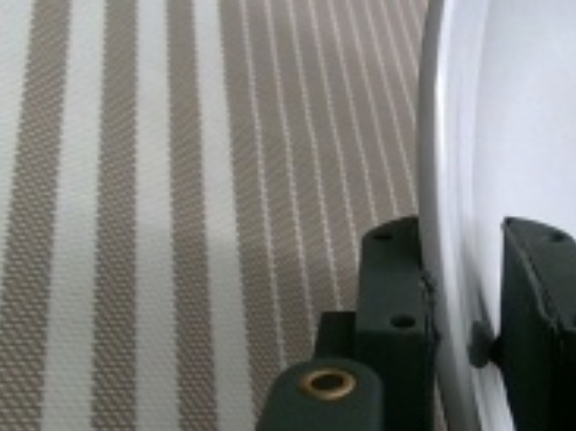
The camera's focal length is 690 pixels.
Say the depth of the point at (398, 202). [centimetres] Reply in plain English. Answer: Its depth is about 28.9 centimetres.
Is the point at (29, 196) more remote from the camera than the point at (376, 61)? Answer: no
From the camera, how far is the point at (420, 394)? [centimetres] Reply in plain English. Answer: The point at (420, 394) sits about 7.6 centimetres away.
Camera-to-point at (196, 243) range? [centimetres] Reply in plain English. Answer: 22.2 centimetres, roughly.
